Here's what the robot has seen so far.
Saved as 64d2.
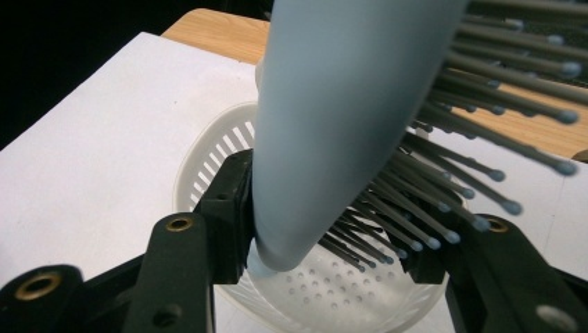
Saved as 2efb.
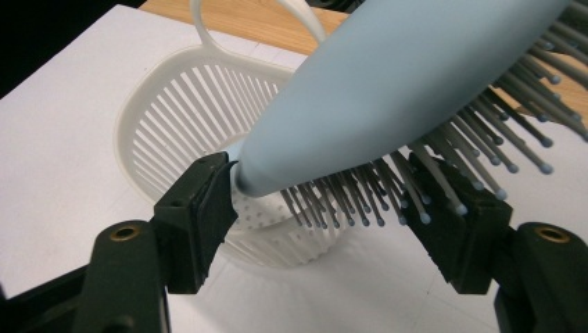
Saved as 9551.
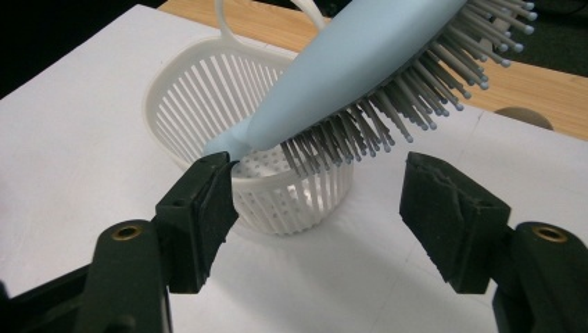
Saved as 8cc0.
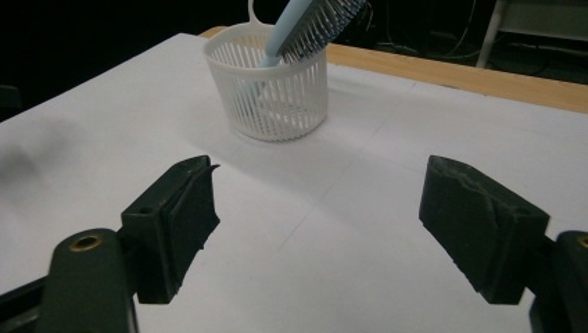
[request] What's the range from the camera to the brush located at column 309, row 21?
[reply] Approx. 23.6 cm.
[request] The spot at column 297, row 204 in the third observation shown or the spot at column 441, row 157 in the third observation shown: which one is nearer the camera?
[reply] The spot at column 297, row 204 in the third observation shown.
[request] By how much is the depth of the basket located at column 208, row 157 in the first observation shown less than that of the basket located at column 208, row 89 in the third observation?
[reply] 6.0 cm.
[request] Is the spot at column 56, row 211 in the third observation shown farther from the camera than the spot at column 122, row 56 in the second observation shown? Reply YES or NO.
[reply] NO.
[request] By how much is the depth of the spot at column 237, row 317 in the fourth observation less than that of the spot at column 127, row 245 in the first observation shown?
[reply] 4.3 cm.
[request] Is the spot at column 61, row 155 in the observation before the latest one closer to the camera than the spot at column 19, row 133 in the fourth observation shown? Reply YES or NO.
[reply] YES.
